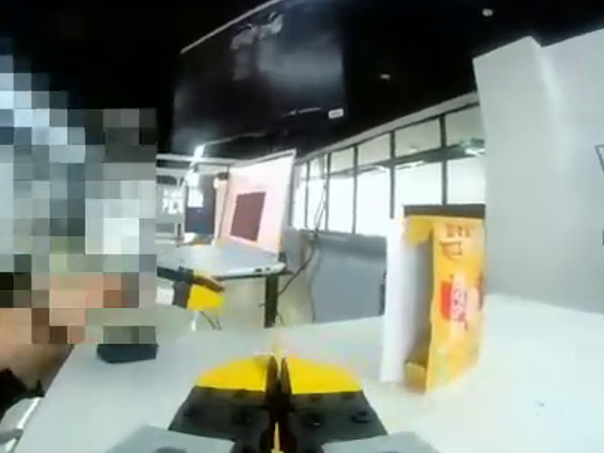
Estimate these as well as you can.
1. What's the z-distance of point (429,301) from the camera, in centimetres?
39.7
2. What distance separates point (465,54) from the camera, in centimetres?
253.6
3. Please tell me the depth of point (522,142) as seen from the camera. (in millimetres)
2124
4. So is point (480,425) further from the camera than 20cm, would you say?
Yes
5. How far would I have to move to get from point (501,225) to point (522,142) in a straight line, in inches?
28.6
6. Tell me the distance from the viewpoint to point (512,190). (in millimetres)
2250
